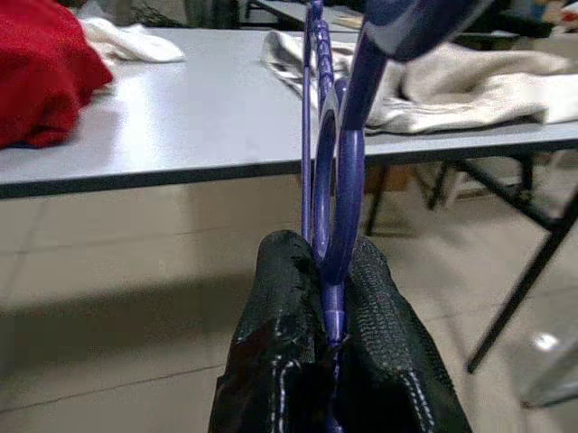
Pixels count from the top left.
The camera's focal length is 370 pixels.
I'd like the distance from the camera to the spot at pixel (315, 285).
around 2.8 in
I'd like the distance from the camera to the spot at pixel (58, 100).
around 12.4 in
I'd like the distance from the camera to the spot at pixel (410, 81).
around 18.0 in
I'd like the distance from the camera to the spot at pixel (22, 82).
around 11.6 in
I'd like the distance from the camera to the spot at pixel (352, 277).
around 2.9 in
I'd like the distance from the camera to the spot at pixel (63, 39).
around 13.8 in
